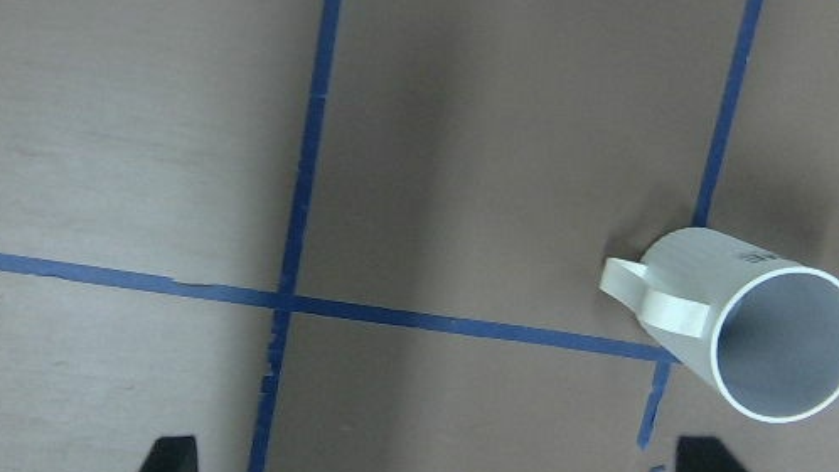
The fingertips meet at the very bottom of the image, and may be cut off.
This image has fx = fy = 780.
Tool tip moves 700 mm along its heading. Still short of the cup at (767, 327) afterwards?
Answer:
No
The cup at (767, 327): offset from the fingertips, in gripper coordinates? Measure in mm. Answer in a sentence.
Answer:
Using the gripper's own axes, the move from the fingertips to the cup at (767, 327) is 217 mm right, 65 mm down and 292 mm forward.
